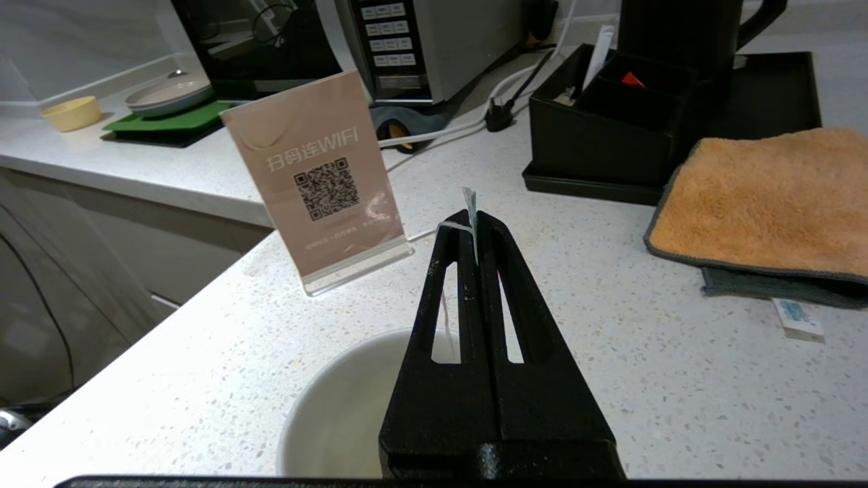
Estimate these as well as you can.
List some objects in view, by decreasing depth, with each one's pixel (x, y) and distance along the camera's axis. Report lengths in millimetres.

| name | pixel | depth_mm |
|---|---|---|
| yellow bowl | [78, 113] | 980 |
| gray plate | [178, 94] | 933 |
| green cutting board | [203, 116] | 814 |
| microwave oven | [403, 52] | 557 |
| black power plug | [498, 118] | 555 |
| black tray | [773, 95] | 482 |
| black kettle | [704, 36] | 462 |
| black organizer box | [623, 139] | 360 |
| orange cloth | [795, 202] | 309 |
| white bowl | [332, 428] | 177 |

